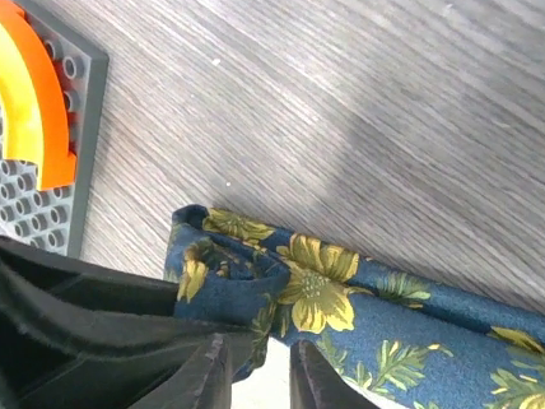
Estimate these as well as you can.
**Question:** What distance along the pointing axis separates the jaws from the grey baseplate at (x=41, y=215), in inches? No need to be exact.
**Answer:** Approximately 5 inches

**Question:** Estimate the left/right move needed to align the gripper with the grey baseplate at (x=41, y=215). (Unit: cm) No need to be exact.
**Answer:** 12 centimetres to the left

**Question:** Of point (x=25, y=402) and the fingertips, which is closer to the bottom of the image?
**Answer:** Point (x=25, y=402)

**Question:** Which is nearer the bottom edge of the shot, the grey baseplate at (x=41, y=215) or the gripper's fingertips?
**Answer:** The gripper's fingertips

